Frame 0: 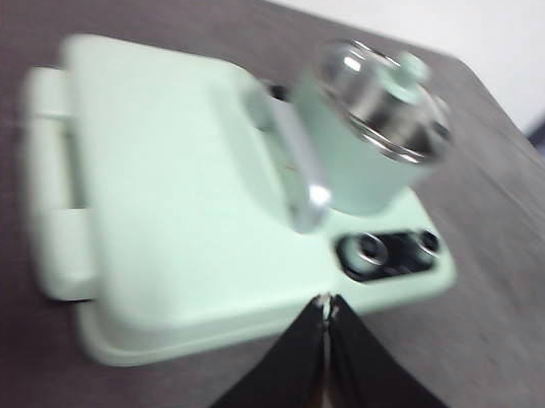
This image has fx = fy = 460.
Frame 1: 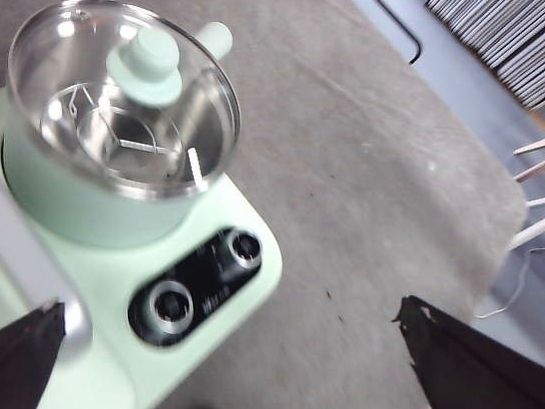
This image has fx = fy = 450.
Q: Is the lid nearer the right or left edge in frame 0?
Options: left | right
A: right
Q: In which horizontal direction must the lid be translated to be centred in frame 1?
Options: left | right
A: right
